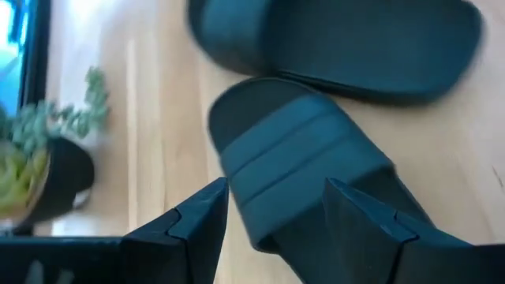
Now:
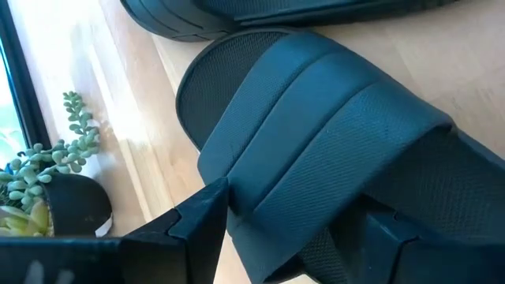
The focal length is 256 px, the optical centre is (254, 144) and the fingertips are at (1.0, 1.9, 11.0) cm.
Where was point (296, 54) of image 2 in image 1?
[314, 108]
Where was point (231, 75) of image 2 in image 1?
[262, 105]
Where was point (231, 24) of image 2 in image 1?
[271, 70]
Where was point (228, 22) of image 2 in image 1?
[269, 68]
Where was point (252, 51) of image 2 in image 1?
[283, 95]
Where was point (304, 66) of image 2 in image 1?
[315, 118]
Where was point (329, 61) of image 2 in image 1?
[332, 118]
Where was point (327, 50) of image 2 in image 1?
[333, 111]
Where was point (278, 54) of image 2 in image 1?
[302, 105]
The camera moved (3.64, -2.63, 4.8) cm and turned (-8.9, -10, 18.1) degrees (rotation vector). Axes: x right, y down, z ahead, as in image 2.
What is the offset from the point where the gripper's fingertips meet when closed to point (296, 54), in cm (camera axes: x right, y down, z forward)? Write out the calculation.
Same point in image 1: (314, 108)
Lens distortion: small
Without the rotation = (314, 108) rotated by (8.9, 10, -18.1) degrees = (344, 37)
Parallax in x = 344 - 296 = 48 px
Pixels from centre = 344 - 254 = 90 px
Depth = (focal length * move right - pixels from centre * move ahead) / parallax = (256 * 3.64 - 90 * 4.8) / 48 = (931.84 - 432) / 48 = 499.84 / 48 = 10.4 cm
Right of the camera = (x - centre x) * depth / focal length = (296 - 254) * 10.4 / 256 = 1.7 cm
Down from the camera = (y - centre y) * depth / focal length = (54 - 144) * 10.4 / 256 = -3.7 cm
From the fingertips = (right, down, depth) - fingertips = (1.7, -3.7, 10.4) - (1.0, 1.9, 11.0) = (0.7, -5.6, -0.6) cm
Between the fingers? no
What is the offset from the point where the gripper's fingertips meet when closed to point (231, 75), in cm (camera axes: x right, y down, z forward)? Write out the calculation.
Same point in image 1: (262, 105)
Lens distortion: small
Without the rotation = (262, 105) rotated by (8.9, 10, -18.1) degrees = (288, 55)
Parallax in x = 288 - 231 = 57 px
Pixels from centre = 288 - 254 = 34 px
Depth = (focal length * move right - pixels from centre * move ahead) / parallax = (256 * 3.64 - 34 * 4.8) / 57 = (931.84 - 163.2) / 57 = 768.64 / 57 = 13.5 cm
Right of the camera = (x - centre x) * depth / focal length = (231 - 254) * 13.5 / 256 = -1.2 cm
Down from the camera = (y - centre y) * depth / focal length = (75 - 144) * 13.5 / 256 = -3.6 cm
From the fingertips = (right, down, depth) - fingertips = (-1.2, -3.6, 13.5) - (1.0, 1.9, 11.0) = (-2.2, -5.5, 2.5) cm
Between the fingers? no
